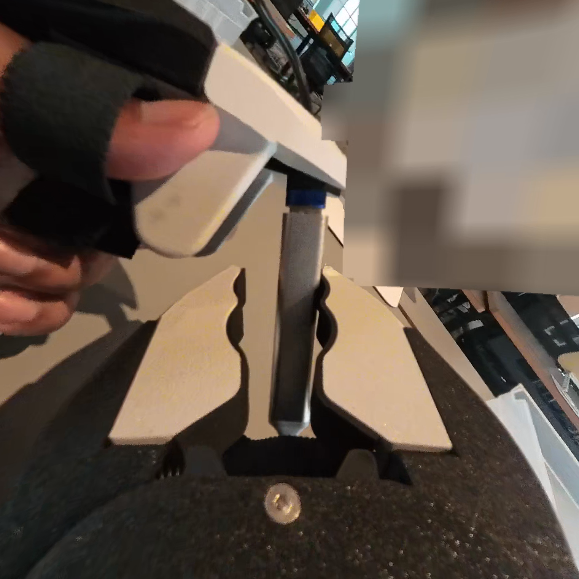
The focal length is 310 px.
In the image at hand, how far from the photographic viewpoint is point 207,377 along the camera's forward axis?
0.246ft

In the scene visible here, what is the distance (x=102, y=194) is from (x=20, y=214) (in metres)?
0.028

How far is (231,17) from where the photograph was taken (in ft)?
1.346

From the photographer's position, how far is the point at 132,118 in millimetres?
70

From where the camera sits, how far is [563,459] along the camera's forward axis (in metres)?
0.336

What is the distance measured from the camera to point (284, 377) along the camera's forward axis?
12.3cm

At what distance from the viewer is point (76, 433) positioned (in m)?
0.061

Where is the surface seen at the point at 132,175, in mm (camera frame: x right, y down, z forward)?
(-41, -30, 78)

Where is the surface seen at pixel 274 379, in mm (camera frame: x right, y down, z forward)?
(-7, 37, 125)

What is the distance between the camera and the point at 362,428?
67mm

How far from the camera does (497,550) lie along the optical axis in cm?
4.7

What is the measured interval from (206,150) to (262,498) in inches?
3.39

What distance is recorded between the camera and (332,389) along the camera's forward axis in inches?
2.93

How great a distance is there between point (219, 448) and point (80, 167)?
7.5 cm

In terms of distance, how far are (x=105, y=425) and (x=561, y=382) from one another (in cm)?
221.1

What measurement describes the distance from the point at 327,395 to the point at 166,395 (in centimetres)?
3.8

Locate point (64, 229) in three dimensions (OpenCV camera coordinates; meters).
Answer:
(-0.067, -0.018, 0.089)

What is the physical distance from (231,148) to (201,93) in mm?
15
